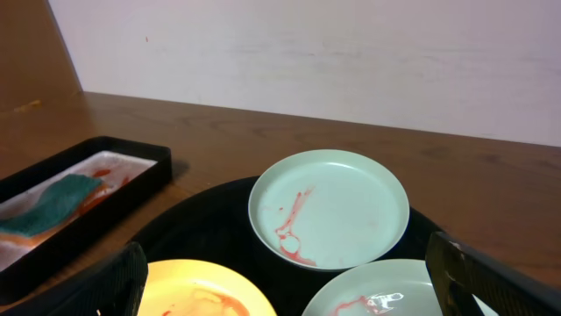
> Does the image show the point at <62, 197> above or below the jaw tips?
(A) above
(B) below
A
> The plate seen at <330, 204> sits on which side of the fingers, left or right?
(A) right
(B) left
A
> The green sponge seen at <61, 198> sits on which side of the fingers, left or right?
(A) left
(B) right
A
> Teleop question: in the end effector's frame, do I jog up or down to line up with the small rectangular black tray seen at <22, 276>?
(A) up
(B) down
B
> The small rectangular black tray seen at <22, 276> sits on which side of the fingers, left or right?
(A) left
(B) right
A
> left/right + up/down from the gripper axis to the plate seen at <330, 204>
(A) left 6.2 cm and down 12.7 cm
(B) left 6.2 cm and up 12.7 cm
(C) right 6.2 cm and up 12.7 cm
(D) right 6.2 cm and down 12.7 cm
D
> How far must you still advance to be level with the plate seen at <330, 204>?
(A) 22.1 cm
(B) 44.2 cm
A
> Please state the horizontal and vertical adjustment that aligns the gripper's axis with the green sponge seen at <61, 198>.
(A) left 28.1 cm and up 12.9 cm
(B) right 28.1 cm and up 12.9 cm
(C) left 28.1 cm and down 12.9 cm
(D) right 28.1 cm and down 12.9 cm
C
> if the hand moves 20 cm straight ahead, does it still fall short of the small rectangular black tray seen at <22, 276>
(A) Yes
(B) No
B
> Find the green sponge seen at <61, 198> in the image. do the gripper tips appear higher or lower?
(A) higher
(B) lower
B
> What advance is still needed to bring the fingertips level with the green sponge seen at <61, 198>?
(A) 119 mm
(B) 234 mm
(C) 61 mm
B
